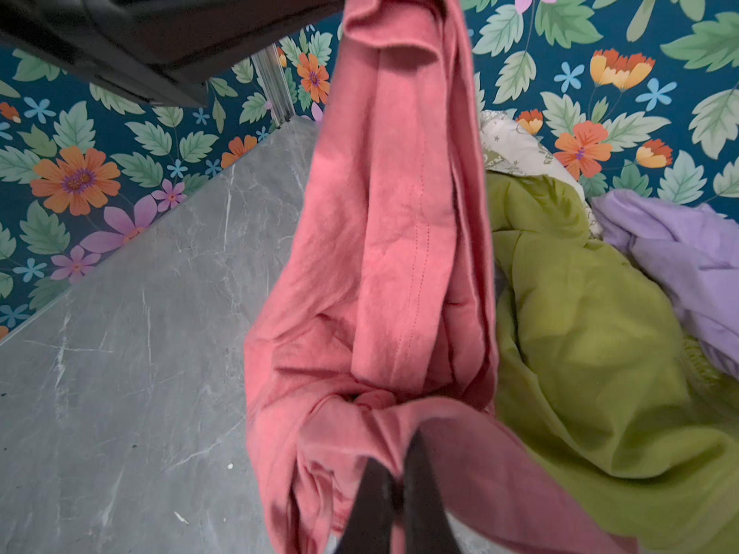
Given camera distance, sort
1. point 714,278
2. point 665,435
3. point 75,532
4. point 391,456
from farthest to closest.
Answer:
point 75,532 > point 714,278 > point 665,435 > point 391,456

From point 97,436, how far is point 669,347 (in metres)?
0.55

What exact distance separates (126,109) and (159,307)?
1.029 feet

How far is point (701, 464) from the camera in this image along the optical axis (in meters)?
0.18

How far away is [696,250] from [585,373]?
0.531ft

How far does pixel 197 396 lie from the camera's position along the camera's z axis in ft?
1.21

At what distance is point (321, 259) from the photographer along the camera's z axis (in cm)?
12.9

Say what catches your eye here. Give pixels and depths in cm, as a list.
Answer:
- olive-green cloth (591,335): 23.0 cm

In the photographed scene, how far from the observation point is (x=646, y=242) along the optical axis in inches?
11.35

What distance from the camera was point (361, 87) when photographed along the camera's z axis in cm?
10.5

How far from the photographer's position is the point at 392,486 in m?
0.07

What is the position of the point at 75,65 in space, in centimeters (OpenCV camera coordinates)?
(-8.0, -5.4, 9.0)

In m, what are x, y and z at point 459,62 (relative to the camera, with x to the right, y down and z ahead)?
(0.030, -0.066, 0.097)

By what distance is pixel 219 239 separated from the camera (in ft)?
1.65

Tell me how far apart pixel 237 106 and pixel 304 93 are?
0.459 feet

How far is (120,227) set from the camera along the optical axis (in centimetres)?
57.5

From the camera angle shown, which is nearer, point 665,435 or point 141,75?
point 141,75

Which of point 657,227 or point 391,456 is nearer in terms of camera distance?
point 391,456
